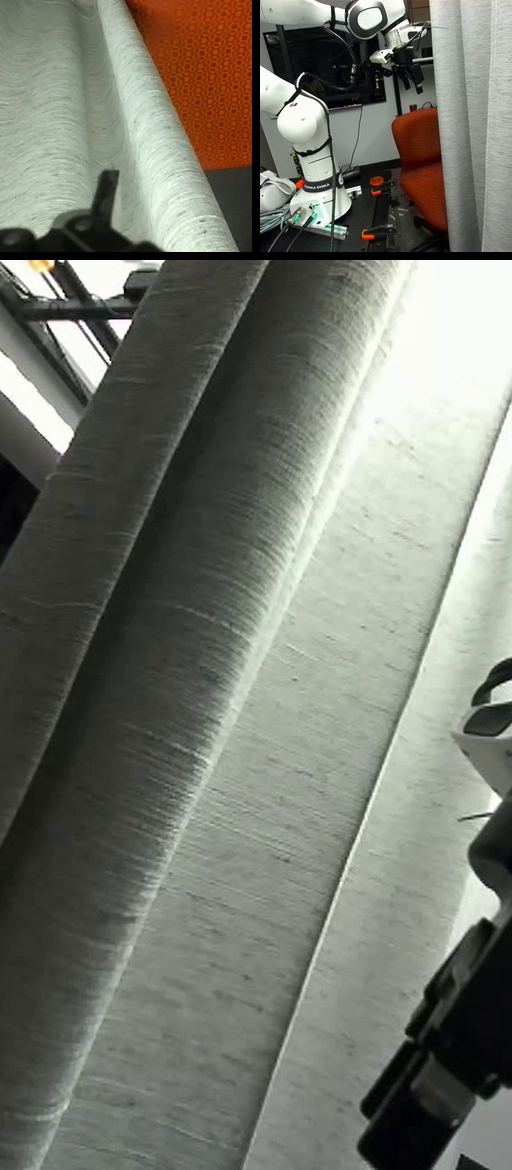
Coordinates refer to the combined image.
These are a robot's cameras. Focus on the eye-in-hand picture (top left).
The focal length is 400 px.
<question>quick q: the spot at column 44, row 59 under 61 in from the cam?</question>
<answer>Yes</answer>
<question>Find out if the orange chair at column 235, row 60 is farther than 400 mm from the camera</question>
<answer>Yes</answer>
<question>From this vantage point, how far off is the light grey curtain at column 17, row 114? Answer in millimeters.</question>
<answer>535 mm</answer>
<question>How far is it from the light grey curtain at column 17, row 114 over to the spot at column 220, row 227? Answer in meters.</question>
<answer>0.339 m</answer>
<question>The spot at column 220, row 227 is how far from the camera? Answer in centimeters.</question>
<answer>28.3 cm</answer>
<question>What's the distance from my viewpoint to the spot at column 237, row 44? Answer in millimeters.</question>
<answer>752 mm</answer>
